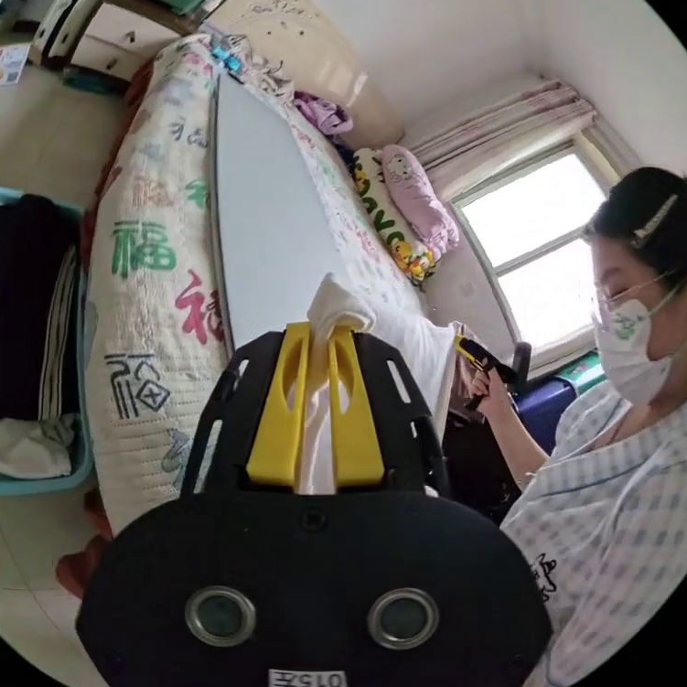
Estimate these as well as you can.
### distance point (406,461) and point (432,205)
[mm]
Looks like 1825 millimetres.

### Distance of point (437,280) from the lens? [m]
2.213 metres from the camera.

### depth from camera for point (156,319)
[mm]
It's 248 millimetres away.

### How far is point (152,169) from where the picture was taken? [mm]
304 millimetres from the camera.

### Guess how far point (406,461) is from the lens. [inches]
Point (406,461) sits about 2.7 inches away.

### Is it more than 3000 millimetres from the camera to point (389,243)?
no

